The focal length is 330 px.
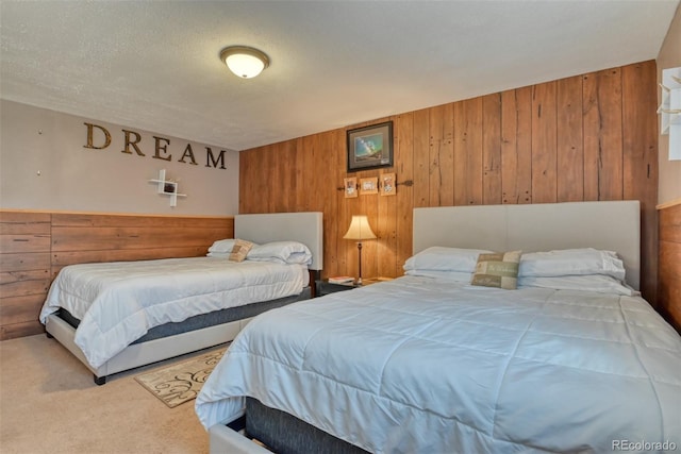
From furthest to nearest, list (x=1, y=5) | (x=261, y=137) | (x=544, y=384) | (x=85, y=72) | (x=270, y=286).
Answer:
(x=261, y=137) → (x=270, y=286) → (x=85, y=72) → (x=1, y=5) → (x=544, y=384)

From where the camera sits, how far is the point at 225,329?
9.68 ft

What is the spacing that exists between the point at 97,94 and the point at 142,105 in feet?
1.18

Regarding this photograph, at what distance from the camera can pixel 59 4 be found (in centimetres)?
178

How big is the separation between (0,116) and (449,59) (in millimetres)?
4004

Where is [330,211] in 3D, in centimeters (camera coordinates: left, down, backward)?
(12, -19, -405)

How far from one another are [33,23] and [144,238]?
251cm

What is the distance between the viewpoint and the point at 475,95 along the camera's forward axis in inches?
117

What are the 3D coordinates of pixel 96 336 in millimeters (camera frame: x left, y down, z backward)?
(1611, 723, -2205)

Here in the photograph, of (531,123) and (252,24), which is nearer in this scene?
(252,24)

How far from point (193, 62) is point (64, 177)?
2.25m

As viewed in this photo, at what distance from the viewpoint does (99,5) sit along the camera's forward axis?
179cm

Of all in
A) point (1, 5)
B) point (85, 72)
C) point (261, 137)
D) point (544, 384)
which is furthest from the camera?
point (261, 137)

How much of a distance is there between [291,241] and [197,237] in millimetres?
1483

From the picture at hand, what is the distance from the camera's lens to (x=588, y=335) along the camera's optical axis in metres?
1.20

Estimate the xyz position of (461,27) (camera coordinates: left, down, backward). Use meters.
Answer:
(-0.71, -1.17, -1.95)

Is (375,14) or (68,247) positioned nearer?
(375,14)

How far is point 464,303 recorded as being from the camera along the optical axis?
68.0 inches

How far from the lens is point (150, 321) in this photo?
8.13ft

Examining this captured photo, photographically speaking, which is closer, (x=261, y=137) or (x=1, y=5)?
(x=1, y=5)

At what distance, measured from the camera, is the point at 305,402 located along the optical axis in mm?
1202

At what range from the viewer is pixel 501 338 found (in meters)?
1.16

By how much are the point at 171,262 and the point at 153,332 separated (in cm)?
131
